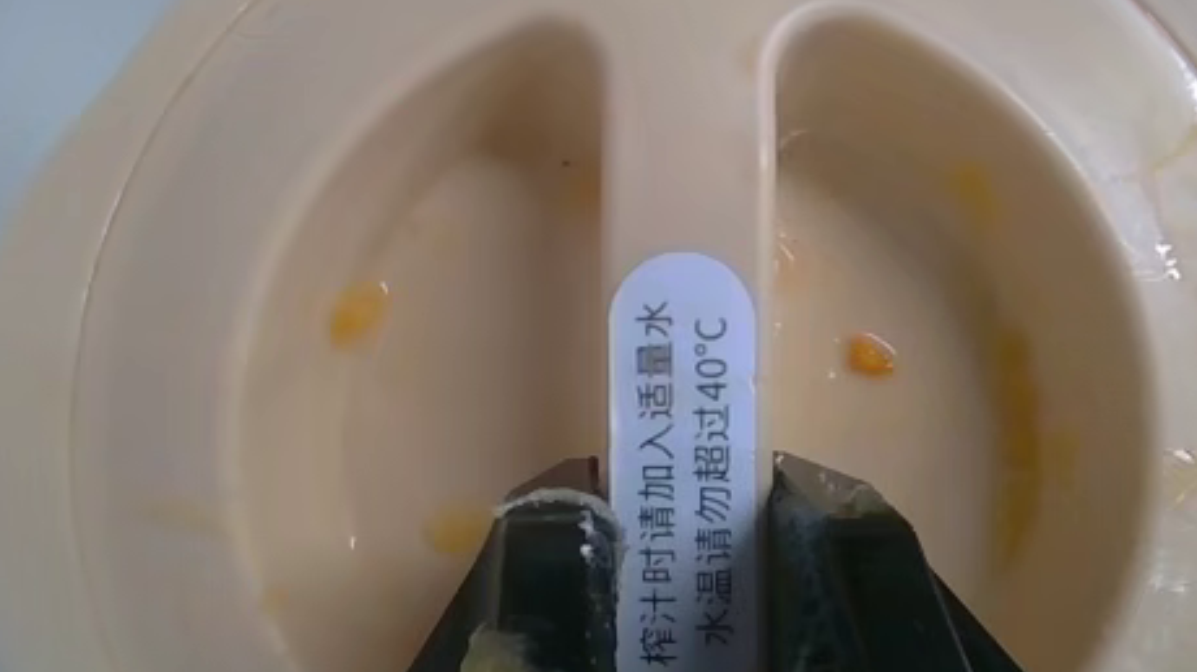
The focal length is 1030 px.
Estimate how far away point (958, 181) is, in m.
0.112
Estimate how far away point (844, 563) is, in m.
0.077
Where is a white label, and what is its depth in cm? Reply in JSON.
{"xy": [680, 316], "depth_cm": 9.5}
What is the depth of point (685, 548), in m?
0.093
